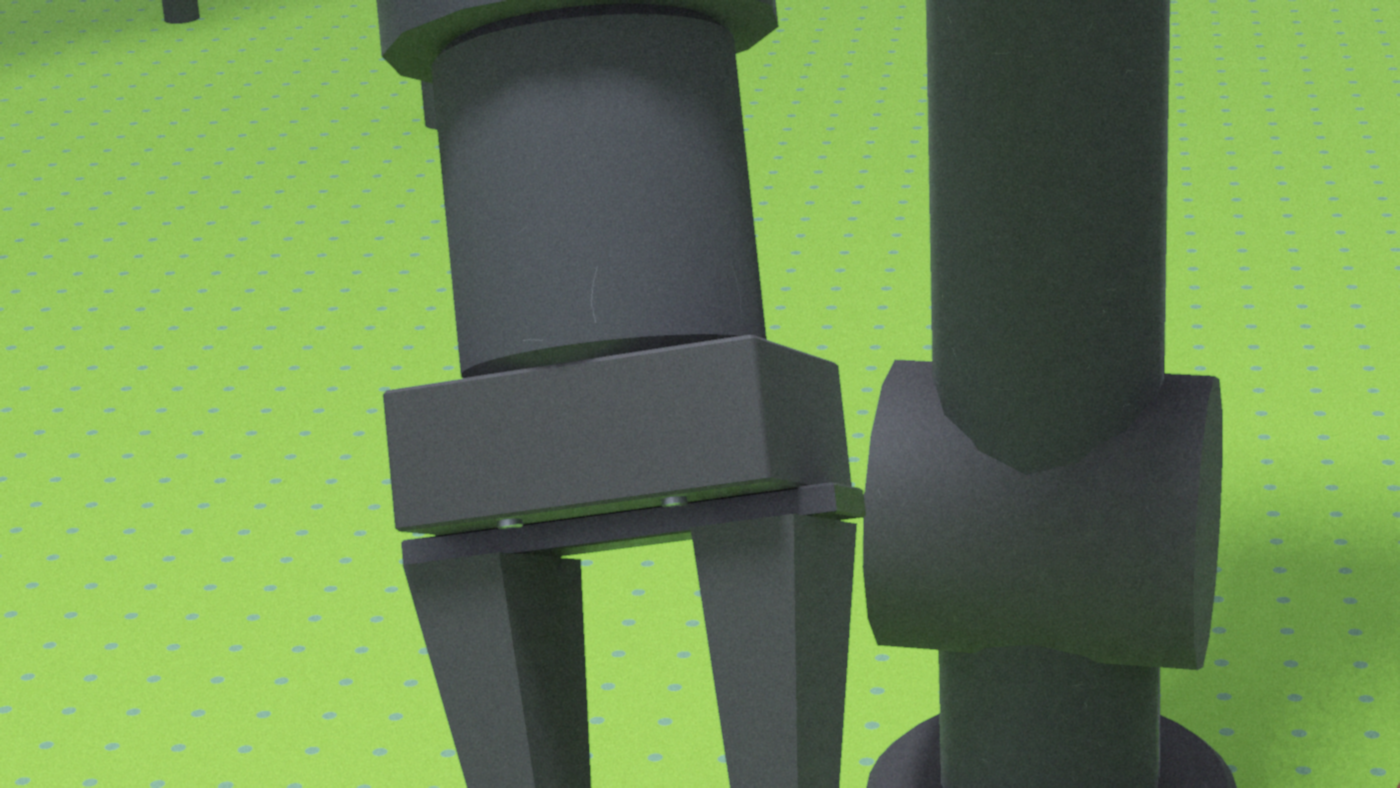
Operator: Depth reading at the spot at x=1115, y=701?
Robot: 1.02 m
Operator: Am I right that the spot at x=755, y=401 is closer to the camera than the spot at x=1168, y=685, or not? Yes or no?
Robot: Yes
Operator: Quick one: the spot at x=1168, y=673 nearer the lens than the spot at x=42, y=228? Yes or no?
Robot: Yes
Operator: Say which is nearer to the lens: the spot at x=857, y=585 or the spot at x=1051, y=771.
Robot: The spot at x=1051, y=771
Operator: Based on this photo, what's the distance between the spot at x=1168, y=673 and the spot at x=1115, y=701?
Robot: 0.20 m
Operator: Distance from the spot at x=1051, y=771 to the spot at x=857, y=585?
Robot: 0.29 m
